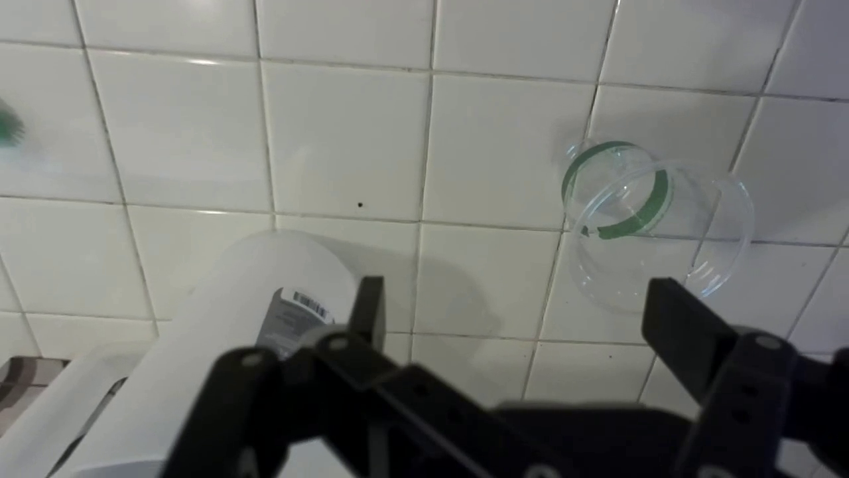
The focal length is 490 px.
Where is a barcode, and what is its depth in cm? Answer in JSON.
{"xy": [308, 303], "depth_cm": 31.4}
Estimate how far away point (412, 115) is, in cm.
33.5
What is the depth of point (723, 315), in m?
0.42
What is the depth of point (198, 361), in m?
0.26
